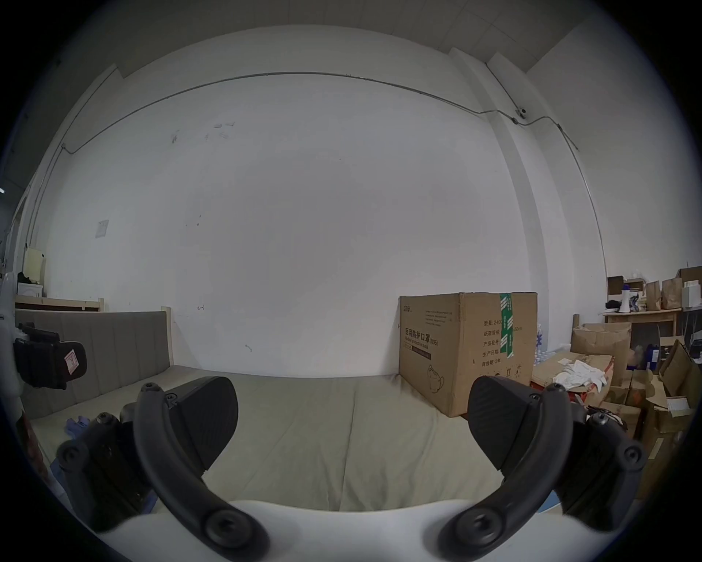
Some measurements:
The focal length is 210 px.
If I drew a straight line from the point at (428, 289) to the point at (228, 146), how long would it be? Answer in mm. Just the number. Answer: 1834
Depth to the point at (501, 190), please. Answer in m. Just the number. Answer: 1.544
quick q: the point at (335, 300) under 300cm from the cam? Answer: yep
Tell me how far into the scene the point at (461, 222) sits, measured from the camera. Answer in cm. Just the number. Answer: 141.5
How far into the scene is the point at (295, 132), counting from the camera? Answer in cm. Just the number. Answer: 128.9
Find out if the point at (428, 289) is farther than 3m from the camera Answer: nope
